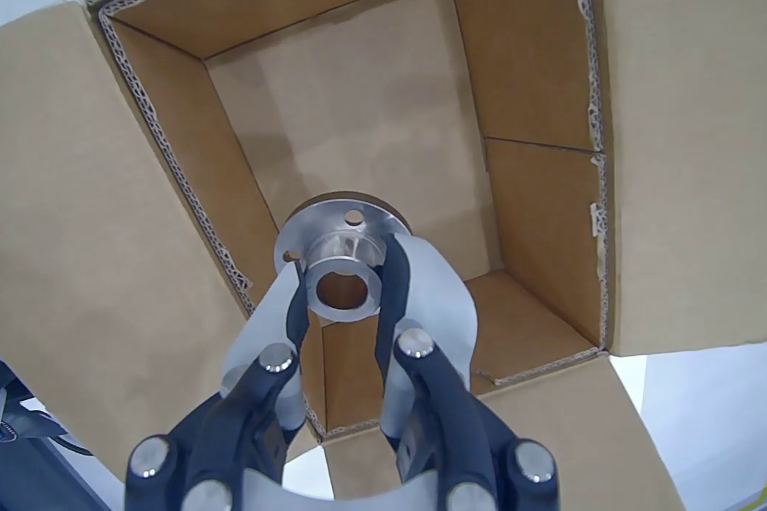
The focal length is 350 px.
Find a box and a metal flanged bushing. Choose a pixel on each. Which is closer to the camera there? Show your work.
Box: at (584, 95), depth ≈ 18.3 cm
Metal flanged bushing: at (338, 234), depth ≈ 12.5 cm
Comparison: 12.5 < 18.3
Answer: metal flanged bushing
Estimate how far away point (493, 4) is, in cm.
22.7
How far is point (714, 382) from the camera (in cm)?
145.3
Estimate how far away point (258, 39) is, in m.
0.287
